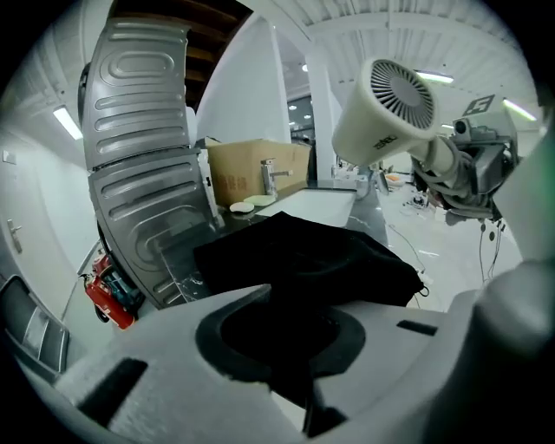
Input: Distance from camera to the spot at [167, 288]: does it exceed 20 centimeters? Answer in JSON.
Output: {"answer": true}
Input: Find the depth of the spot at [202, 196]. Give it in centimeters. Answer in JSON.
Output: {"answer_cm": 63.0}
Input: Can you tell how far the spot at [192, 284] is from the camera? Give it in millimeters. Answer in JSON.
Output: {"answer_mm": 165}
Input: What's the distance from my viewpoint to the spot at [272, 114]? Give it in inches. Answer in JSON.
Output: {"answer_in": 40.3}
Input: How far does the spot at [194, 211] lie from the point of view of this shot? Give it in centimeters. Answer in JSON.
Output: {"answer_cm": 60.9}
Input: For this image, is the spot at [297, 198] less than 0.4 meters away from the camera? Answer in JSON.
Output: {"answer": false}
